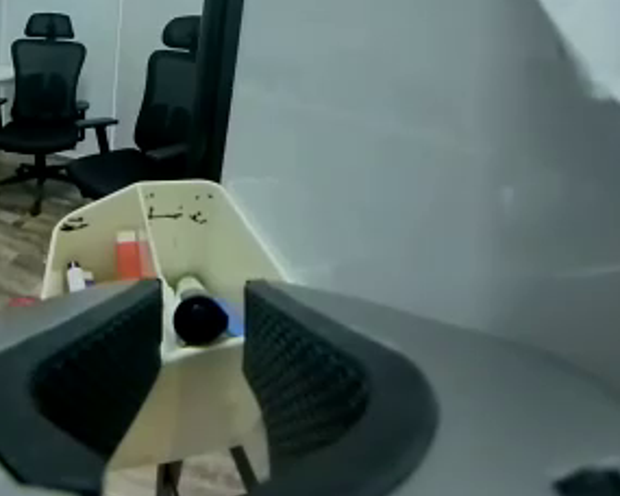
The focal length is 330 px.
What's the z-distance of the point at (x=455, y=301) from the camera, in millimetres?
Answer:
Looks like 92 millimetres.
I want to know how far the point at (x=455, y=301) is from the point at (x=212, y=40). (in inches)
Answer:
Estimated: 7.6 inches.
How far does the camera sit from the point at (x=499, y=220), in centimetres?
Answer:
Roughly 7.8 centimetres from the viewpoint.
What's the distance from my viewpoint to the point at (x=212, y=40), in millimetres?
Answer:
Around 174 millimetres.
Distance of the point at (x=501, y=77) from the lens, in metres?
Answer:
Somewhere near 0.067 metres.
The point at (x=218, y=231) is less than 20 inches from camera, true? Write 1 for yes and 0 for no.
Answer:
1
